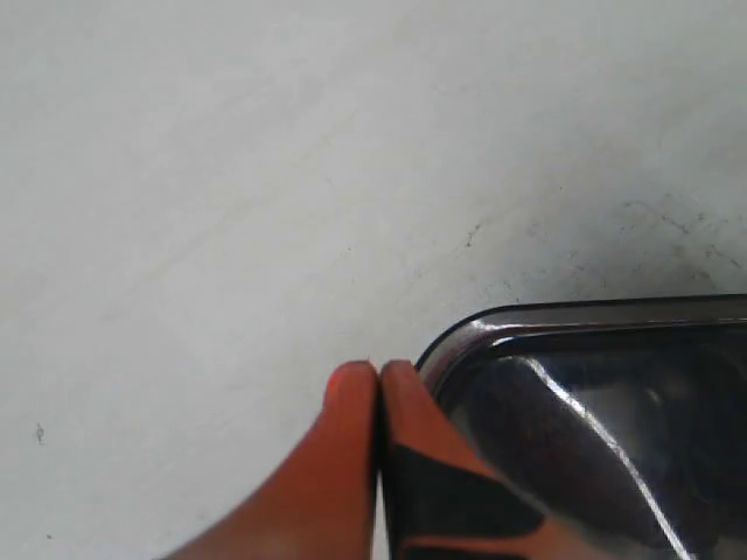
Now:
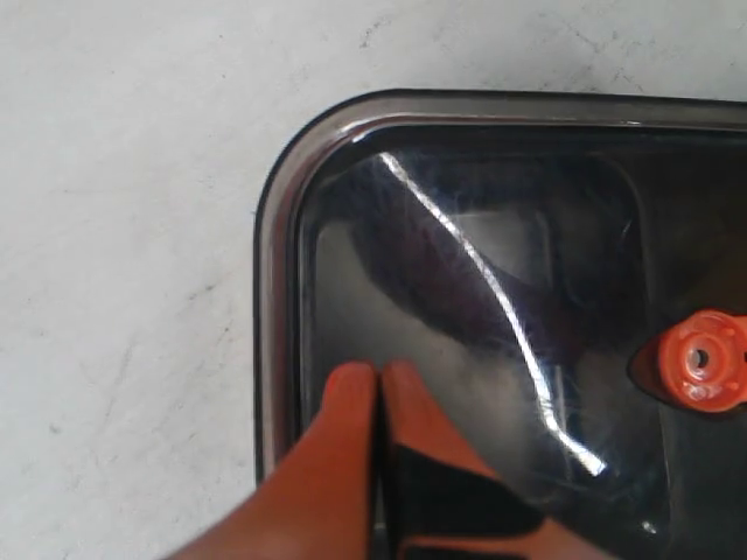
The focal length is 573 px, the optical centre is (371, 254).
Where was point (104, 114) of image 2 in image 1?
[258, 321]
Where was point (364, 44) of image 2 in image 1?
[468, 244]
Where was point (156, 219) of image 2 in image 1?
[299, 410]
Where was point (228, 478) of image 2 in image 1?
out of view
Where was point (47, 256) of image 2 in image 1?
[210, 447]
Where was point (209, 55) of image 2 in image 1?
[340, 265]
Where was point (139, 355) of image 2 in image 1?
hidden
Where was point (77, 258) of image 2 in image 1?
[234, 448]
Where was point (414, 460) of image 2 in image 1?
on the gripper
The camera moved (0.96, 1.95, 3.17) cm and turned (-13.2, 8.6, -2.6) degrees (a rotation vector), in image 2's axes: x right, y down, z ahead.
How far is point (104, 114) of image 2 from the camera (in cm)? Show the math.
In image 1: (258, 321)
Lens distortion: small
With the camera's turn undone = (258, 321) rotated by (13.2, -8.6, 2.6) degrees = (165, 181)
Parallax in y = 181 - 114 = 67 px
Pixels from centre = 181 - 254 = -73 px
Depth = (focal length * move down - pixels from centre * move ahead) / parallax = (573 * 1.95 - (-73) * 3.17) / 67 = (1117.35 - (-231.41)) / 67 = 1348.76 / 67 = 20.1 cm
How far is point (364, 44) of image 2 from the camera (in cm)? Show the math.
In image 1: (468, 244)
Lens distortion: small
With the camera's turn undone = (468, 244) rotated by (13.2, -8.6, 2.6) degrees = (386, 113)
Parallax in y = 113 - 44 = 69 px
Pixels from centre = 113 - 254 = -141 px
Depth = (focal length * move down - pixels from centre * move ahead) / parallax = (573 * 1.95 - (-141) * 3.17) / 69 = (1117.35 - (-446.97)) / 69 = 1564.32 / 69 = 22.7 cm
